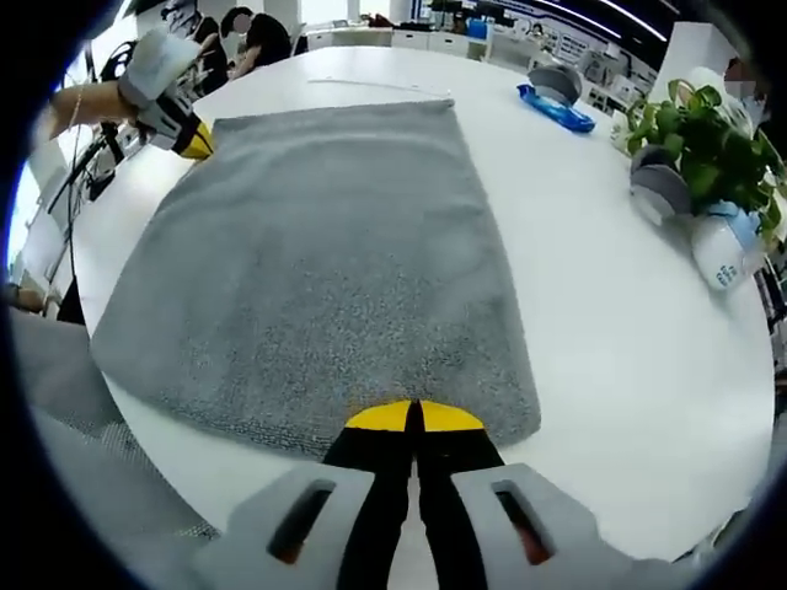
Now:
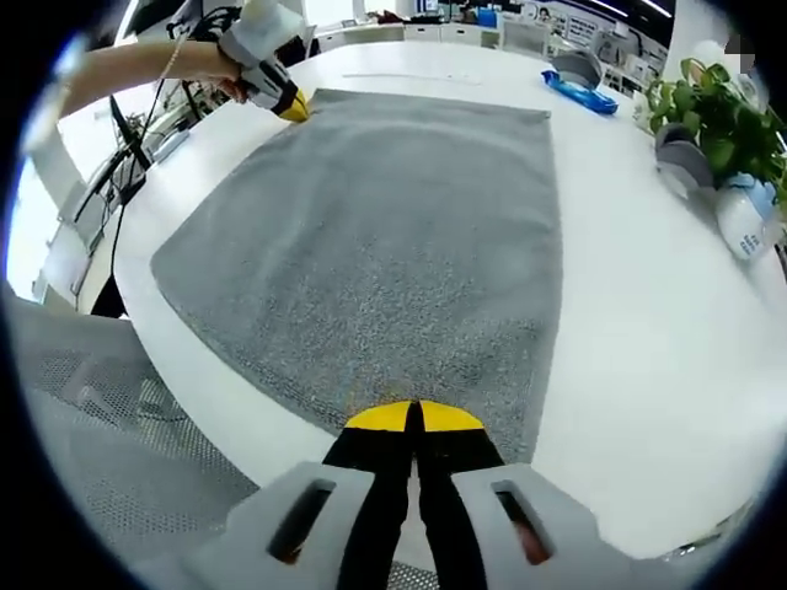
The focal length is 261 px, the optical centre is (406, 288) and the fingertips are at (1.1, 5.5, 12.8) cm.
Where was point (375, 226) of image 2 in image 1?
[315, 247]
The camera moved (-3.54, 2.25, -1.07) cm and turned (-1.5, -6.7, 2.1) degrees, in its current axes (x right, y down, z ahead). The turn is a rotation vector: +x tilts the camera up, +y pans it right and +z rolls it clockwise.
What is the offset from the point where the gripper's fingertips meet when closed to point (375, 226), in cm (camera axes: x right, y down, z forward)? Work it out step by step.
Same point in image 1: (315, 247)
Lens distortion: too large to triangulate
Estimated depth ≈ 17.7 cm
Right of the camera = (x − centre x) × depth ÷ focal length = (375 − 406) × 17.7 ÷ 261 = -2.1 cm
Down from the camera = (y − centre y) × depth ÷ focal length = (226 − 288) × 17.7 ÷ 261 = -4.2 cm
Offset = (right, down, depth) − fingertips = (-2.1, -4.2, 17.7) − (1.1, 5.5, 12.8) = (-3.2, -9.7, 4.9) cm
Is that point where the fingertips would close? no
